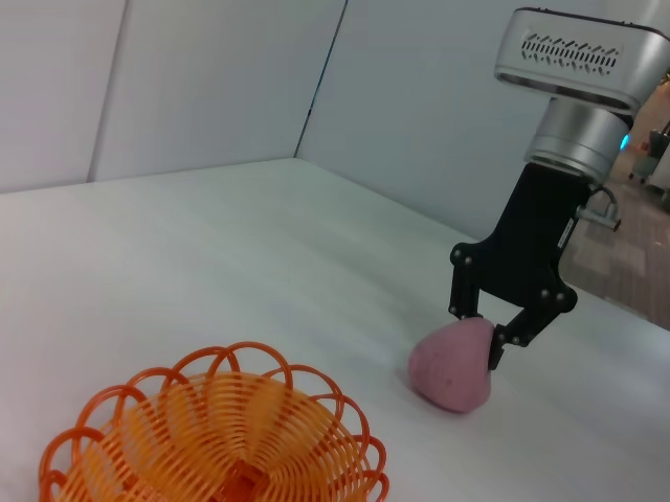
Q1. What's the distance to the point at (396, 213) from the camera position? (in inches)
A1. Approximately 33.6 inches.

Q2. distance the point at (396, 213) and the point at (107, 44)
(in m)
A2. Approximately 0.437 metres.

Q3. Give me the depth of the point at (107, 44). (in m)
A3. Approximately 0.539 metres.

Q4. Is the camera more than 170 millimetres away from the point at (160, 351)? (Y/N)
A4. Y.

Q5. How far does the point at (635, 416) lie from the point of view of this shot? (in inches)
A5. Approximately 21.5 inches.

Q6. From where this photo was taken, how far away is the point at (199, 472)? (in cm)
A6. Approximately 29.9 centimetres.

